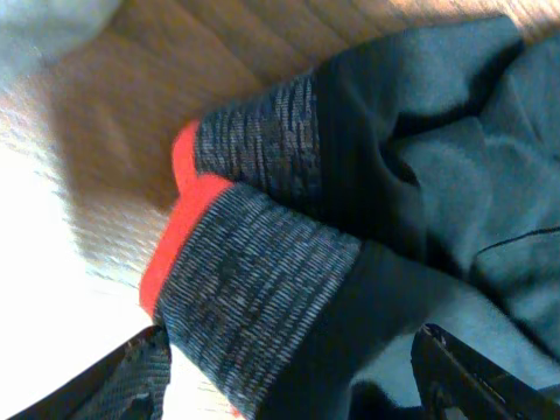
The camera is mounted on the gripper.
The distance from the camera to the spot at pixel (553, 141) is 16.2 cm.
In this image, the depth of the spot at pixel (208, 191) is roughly 9.8 cm.
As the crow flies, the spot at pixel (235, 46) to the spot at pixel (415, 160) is 7.2 cm.
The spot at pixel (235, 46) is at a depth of 12.7 cm.
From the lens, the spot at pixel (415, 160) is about 12.6 cm away.
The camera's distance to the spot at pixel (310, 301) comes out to 8.6 cm.
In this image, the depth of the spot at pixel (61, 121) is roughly 11.3 cm.
